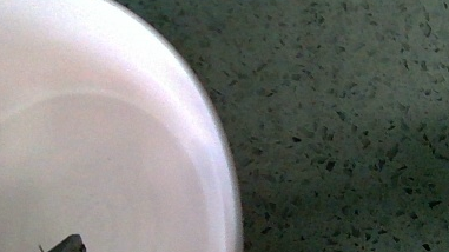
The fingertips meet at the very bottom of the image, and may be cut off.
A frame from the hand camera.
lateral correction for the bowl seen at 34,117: Left
